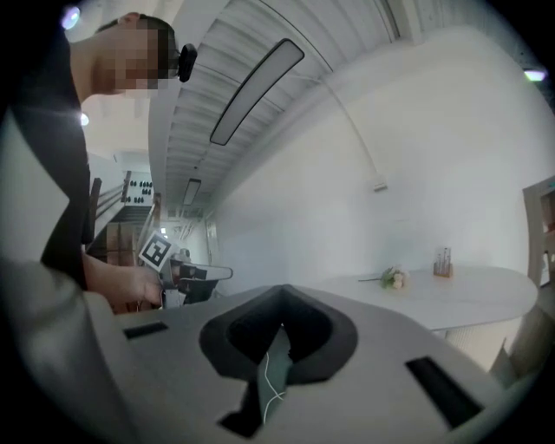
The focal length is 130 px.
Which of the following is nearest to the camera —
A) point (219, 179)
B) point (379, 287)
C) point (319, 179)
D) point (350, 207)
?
point (379, 287)

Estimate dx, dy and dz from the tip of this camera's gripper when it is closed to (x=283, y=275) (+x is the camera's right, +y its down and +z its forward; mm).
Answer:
(32, 534, 1222)

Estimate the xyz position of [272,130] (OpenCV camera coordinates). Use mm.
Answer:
(-102, -1144, 1469)

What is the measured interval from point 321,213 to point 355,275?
1.764ft

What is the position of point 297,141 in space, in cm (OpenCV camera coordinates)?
(17.3, -79.3, 119.6)

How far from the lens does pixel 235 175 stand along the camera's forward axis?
2.140 meters

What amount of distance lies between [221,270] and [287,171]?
1225 mm

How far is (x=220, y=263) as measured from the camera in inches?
103.47

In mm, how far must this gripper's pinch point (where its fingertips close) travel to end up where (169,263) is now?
237

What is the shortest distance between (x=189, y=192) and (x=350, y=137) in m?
2.633

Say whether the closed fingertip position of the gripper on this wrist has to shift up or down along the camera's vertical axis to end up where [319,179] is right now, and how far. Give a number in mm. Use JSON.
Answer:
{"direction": "up", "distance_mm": 399}

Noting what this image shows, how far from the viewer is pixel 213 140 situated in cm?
120.0

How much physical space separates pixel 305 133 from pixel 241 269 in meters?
2.022

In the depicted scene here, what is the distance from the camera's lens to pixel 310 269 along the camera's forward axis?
1.097 meters

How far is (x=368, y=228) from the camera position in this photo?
0.781 m

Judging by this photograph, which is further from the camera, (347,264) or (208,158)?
(208,158)

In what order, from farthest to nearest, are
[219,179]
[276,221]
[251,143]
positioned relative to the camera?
[219,179], [251,143], [276,221]

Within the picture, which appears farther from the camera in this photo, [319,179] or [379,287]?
[319,179]

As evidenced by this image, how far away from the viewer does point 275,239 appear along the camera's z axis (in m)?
1.413

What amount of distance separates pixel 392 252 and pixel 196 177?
309.6 centimetres

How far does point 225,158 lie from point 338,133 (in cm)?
184.0

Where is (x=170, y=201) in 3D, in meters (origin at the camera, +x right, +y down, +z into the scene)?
(-2.891, -0.491, 2.808)

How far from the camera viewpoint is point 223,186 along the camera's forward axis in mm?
2530

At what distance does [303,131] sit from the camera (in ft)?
3.733

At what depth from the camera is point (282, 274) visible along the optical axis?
1.339 meters

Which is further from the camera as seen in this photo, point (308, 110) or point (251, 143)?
point (251, 143)

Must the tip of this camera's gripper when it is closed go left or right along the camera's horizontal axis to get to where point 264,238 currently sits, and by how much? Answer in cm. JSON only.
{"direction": "left", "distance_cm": 18.2}
